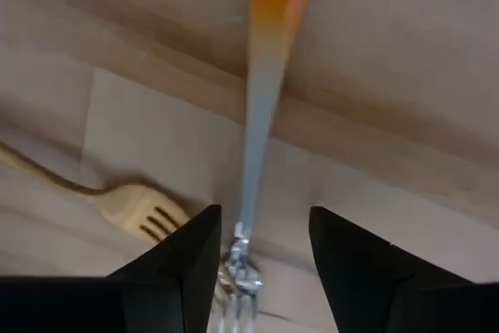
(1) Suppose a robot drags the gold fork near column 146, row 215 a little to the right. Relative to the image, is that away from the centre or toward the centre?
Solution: toward the centre
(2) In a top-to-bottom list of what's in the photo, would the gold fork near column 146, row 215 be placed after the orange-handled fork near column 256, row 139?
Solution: yes
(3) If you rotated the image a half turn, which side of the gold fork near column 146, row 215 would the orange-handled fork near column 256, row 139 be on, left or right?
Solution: left
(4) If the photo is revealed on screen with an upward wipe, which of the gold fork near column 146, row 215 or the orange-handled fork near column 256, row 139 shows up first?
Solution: the gold fork
